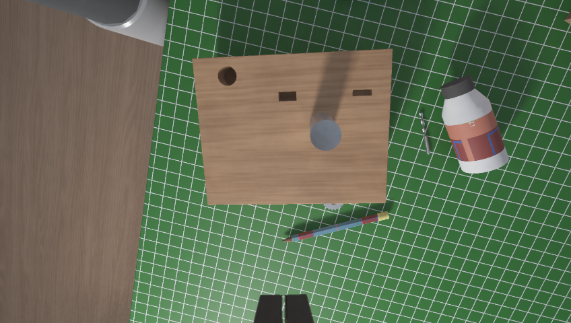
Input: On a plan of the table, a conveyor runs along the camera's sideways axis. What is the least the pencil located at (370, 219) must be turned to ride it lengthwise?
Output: 17°.
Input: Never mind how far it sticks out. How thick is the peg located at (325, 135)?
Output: 2.3 cm.
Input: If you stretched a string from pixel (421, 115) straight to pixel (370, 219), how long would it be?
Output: 14.0 cm.
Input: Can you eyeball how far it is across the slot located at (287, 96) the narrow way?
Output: 0.9 cm.
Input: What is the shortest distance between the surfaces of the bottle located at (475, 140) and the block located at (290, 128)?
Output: 6.8 cm.
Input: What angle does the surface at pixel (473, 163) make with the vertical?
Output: 44°.
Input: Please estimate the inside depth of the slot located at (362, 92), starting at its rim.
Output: 0.7 cm.
